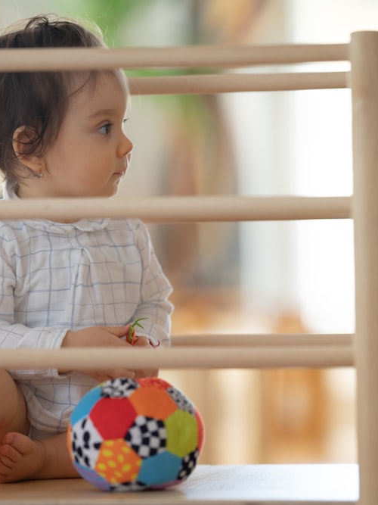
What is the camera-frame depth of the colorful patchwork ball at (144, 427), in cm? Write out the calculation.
Edge pixels: (67, 434), (203, 434)
Actual size parallel to the image plane ≈ 13.2 cm
Size in pixels = 203 - 67 = 136 px
Focal length ≈ 1960 px
Depth = focal length * actual size / size in pixels = 1960 * 13.2 / 136 = 190.2 cm
